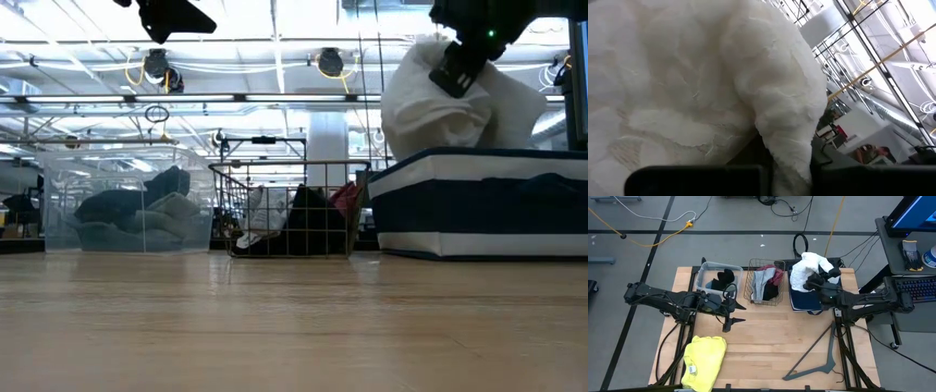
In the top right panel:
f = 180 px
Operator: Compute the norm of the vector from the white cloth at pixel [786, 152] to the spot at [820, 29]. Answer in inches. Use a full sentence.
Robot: The distance from the white cloth at pixel [786, 152] to the spot at [820, 29] is 144 in.
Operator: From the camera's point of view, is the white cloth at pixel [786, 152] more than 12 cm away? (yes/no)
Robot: no
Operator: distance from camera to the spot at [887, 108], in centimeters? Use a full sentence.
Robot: From the lens, the spot at [887, 108] is about 370 cm away.
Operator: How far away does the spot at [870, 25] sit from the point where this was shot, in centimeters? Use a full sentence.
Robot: The estimated depth of the spot at [870, 25] from the camera is 309 cm.
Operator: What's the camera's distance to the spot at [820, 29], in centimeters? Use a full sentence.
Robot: The depth of the spot at [820, 29] is 330 cm.
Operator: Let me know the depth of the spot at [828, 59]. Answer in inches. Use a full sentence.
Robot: Looking through the camera, the spot at [828, 59] is about 153 in away.
